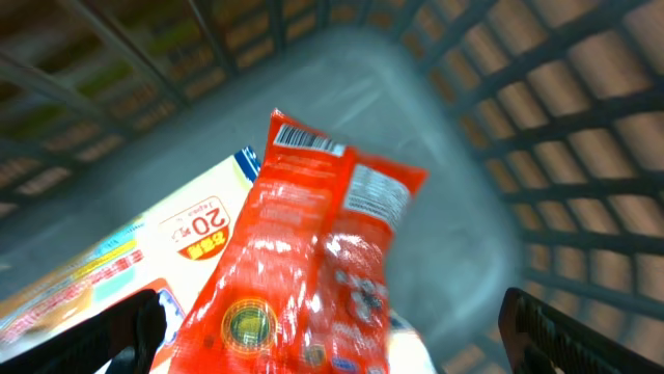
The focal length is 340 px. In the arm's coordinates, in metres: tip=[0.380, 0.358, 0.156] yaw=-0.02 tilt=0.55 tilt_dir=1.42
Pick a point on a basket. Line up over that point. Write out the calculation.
Basket: pixel (560, 136)
Going straight down, the gripper lands at: (315, 254)
Error right in the picture ≈ 0.113 m
Error up in the picture ≈ 0.064 m
Picture right, in the arm's axes = (cos(yaw), sin(yaw)) = (cos(-0.02), sin(-0.02)) = (1.000, -0.020)
Picture up, in the arm's axes = (-sin(yaw), cos(yaw)) = (0.020, 1.000)
Move = error right × picture right + error up × picture up = 0.113 × (1.000, -0.020) + 0.064 × (0.020, 1.000) = (0.114, 0.062) m
Goal = tip + move = (0.380, 0.358) + (0.114, 0.062) = (0.494, 0.420) m
Length of the move = √(0.114² + 0.062²) = 0.130 m
Lined up already (within 0.02 m)? 0.130 ≥ 0.02, so no
